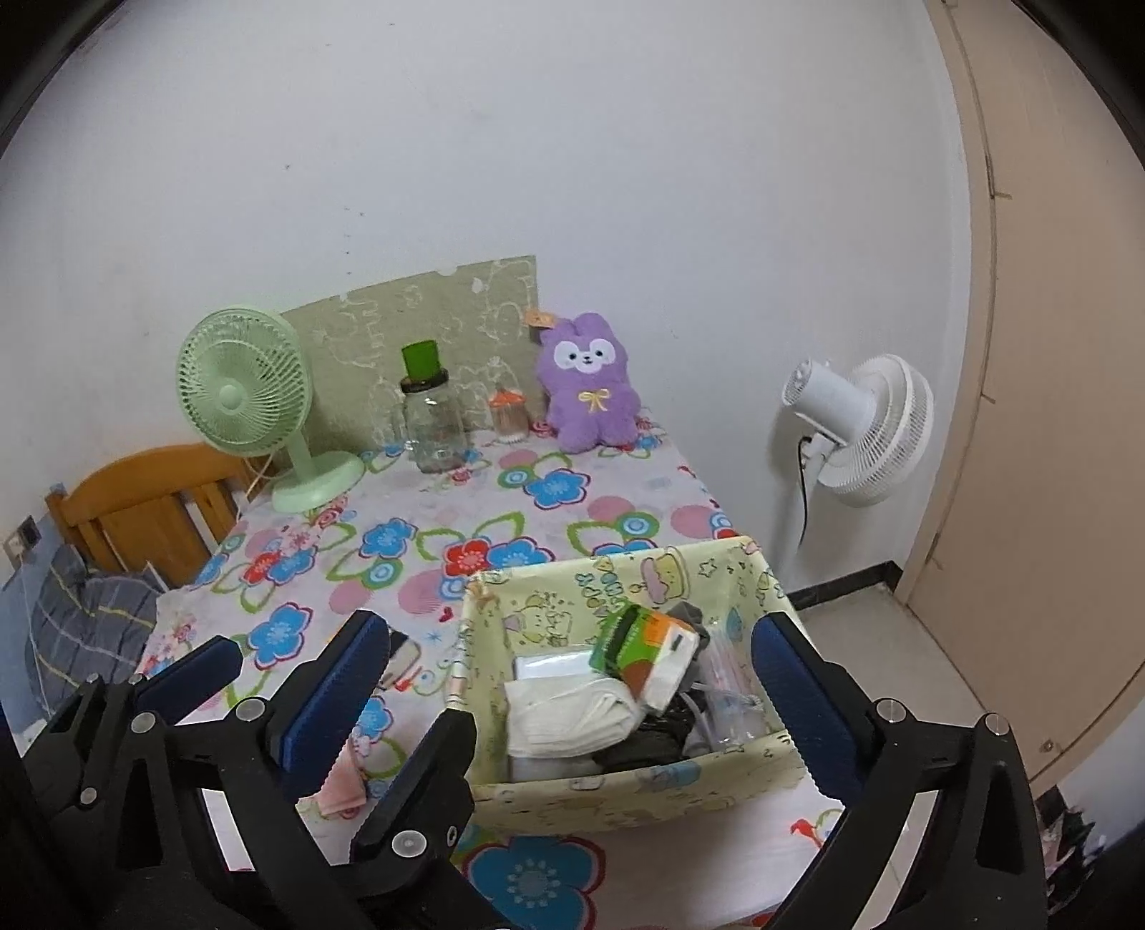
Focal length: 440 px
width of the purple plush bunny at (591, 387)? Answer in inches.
5 in.

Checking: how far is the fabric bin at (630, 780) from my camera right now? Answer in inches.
6 in.

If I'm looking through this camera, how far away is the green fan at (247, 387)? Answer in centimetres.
44 cm.

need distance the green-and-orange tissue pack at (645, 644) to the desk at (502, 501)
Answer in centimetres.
34 cm.

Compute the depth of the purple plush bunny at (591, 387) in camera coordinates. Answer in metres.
0.62 m.

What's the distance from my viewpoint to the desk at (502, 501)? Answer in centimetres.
55 cm.

